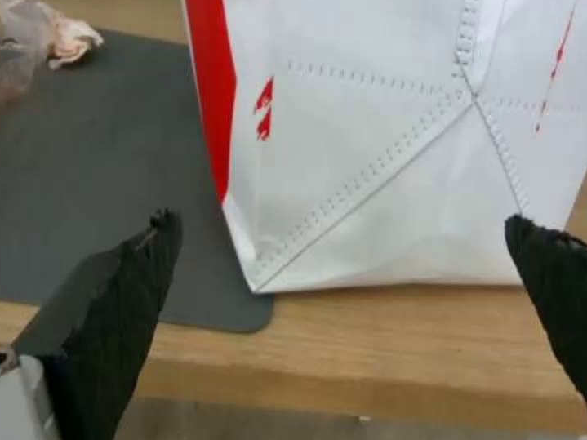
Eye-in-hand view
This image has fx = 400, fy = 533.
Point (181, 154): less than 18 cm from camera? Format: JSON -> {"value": false}
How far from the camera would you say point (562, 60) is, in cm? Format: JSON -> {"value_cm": 19.6}
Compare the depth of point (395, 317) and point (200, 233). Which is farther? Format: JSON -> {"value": "point (200, 233)"}
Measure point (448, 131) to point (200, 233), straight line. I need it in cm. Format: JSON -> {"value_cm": 16.0}
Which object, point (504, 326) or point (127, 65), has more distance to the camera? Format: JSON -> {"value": "point (127, 65)"}
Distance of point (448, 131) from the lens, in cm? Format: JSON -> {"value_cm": 20.0}
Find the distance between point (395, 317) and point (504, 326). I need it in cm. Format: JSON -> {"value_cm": 7.0}
